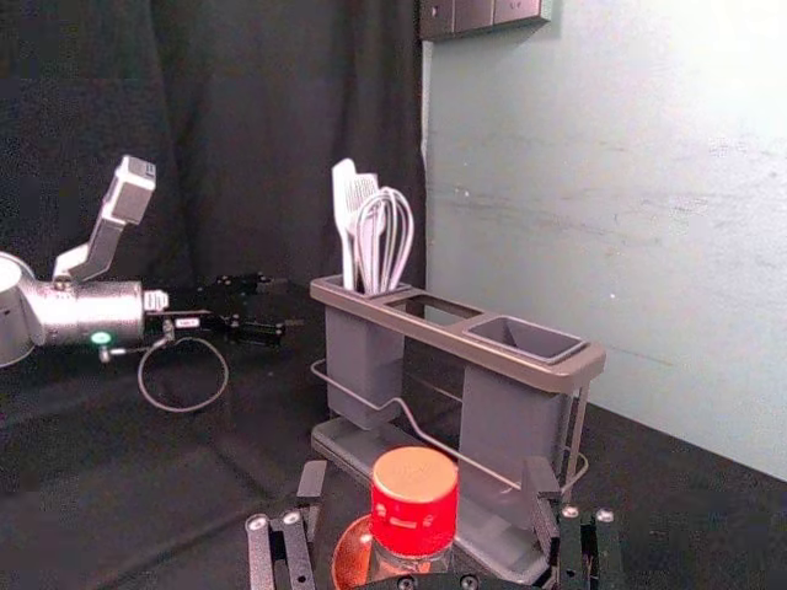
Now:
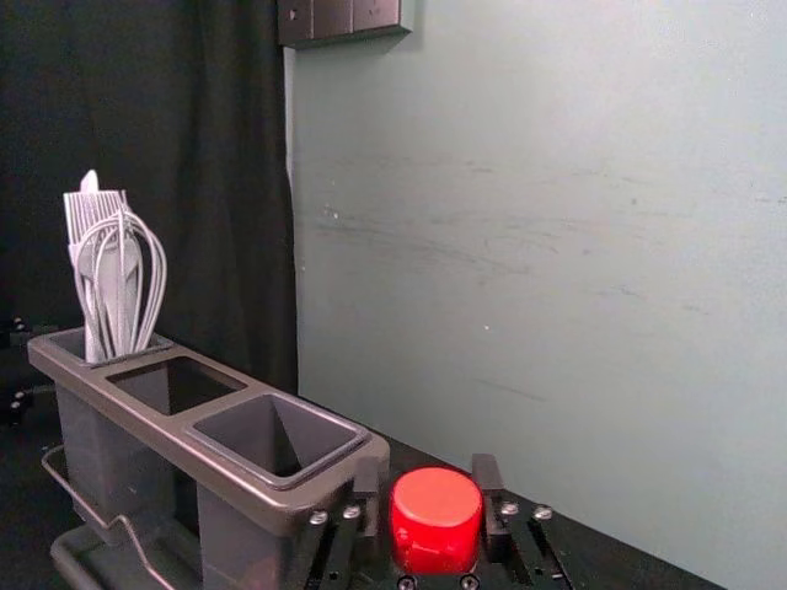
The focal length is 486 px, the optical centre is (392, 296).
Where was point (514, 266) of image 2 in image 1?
[644, 238]
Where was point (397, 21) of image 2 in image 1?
[538, 12]
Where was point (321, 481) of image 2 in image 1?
[570, 362]
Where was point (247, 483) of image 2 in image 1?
[524, 361]
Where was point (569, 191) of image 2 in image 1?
[705, 167]
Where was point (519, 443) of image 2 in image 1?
[641, 403]
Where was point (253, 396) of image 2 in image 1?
[494, 317]
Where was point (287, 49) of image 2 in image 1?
[426, 43]
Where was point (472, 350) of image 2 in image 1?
[597, 317]
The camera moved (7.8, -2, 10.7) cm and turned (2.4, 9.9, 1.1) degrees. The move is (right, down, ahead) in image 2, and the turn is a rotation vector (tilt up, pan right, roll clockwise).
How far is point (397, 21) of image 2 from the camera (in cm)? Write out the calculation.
In image 1: (538, 12)
Lens distortion: small
Corrected for the turn = (538, 12) rotated by (-2.4, -9.9, -1.1) degrees = (443, 46)
Parallax in x = 443 − 397 = 46 px
Pixels from centre = 443 − 392 = 51 px
Depth = (focal length × move right − pixels from centre × move ahead) / parallax = (486 × 7.8 − 51 × 10.7) / 46 = (3790.8 − 545.7) / 46 = 3245.1 / 46 = 70.5 cm
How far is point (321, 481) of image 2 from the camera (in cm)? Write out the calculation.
In image 1: (570, 362)
Lens distortion: small
Corrected for the turn = (570, 362) rotated by (-2.4, -9.9, -1.1) degrees = (482, 377)
Parallax in x = 482 − 321 = 161 px
Pixels from centre = 482 − 392 = 90 px
Depth = (focal length × move right − pixels from centre × move ahead) / parallax = (486 × 7.8 − 90 × 10.7) / 161 = (3790.8 − 963) / 161 = 2827.8 / 161 = 17.6 cm
